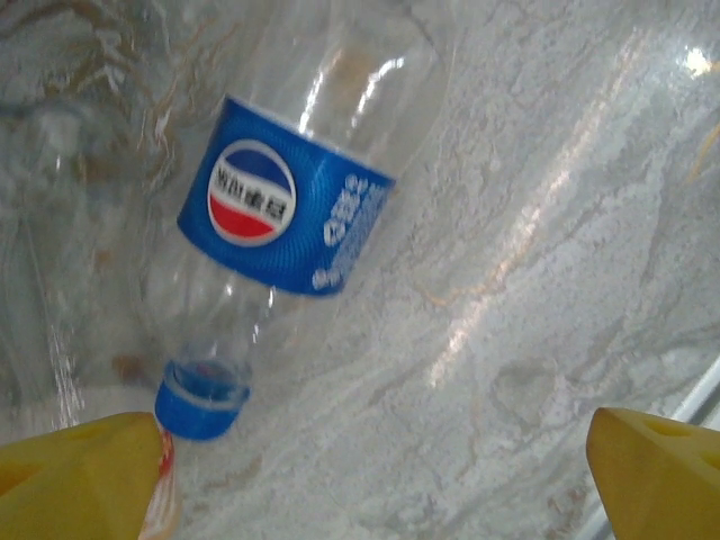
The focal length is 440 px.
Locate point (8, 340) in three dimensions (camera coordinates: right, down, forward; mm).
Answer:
(-154, 30, 188)

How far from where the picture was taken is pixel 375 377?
7.77 inches

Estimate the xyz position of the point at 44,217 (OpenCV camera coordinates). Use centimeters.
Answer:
(-12.8, -2.1, 17.4)

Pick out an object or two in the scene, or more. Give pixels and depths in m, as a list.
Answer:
- worktop [540,281]: 0.187 m
- blue-labelled bottle [280,207]: 0.115 m

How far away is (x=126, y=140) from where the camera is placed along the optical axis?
16.6 cm

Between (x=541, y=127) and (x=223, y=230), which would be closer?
(x=223, y=230)

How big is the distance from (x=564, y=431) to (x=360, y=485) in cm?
10.1

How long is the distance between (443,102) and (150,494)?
15.2cm

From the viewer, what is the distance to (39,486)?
6.3 centimetres

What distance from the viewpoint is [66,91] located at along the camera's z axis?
0.528ft

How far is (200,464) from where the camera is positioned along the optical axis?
208 millimetres

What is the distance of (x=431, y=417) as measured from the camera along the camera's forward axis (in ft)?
0.67

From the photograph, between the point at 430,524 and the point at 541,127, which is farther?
the point at 430,524

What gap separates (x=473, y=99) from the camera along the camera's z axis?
0.543 feet

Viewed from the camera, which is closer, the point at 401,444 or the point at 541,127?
the point at 541,127

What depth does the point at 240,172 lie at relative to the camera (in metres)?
0.12

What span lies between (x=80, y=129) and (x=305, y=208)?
11.1cm

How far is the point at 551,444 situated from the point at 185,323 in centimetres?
17.9
